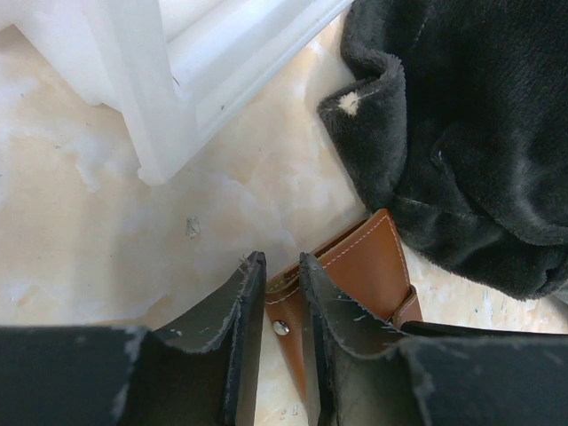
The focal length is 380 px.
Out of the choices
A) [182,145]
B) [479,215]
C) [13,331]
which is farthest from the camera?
[479,215]

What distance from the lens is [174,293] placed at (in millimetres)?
133

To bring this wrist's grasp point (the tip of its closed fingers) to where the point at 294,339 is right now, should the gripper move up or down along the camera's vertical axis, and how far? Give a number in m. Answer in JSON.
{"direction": "down", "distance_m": 0.032}

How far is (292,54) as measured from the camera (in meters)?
0.119

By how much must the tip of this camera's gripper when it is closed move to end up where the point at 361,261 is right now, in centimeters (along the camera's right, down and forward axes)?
(3.7, 0.2, 2.3)

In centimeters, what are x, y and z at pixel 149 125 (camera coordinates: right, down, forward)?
(-3.0, -2.0, 8.6)

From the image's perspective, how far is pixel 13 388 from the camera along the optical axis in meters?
0.030

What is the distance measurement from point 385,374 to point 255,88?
9.1cm

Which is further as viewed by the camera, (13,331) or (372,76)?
(372,76)

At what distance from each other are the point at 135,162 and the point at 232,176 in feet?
0.120

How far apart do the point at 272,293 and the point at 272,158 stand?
0.179ft

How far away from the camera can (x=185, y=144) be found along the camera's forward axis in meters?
0.102

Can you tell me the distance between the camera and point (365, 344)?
0.218 ft

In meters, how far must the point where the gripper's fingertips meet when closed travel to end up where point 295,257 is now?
0.019

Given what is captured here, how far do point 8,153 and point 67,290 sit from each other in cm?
4.2

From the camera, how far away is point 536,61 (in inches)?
5.81

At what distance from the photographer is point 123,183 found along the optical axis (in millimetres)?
121

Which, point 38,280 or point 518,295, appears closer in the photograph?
point 38,280

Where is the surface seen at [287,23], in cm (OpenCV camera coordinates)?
(0.1, -5.5, 11.1)

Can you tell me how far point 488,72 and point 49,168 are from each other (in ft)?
0.544

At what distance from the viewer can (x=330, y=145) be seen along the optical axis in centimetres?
17.8

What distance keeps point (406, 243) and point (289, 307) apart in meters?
0.091

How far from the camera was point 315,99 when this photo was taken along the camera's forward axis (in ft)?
0.561

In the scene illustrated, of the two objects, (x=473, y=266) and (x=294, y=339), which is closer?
(x=294, y=339)

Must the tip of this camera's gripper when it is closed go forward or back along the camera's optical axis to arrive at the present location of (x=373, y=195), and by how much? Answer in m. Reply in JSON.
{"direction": "forward", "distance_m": 0.036}

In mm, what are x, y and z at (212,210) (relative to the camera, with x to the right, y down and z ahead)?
(-26, -1, 141)

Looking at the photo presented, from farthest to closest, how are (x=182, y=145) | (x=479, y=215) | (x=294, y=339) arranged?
(x=479, y=215) → (x=294, y=339) → (x=182, y=145)
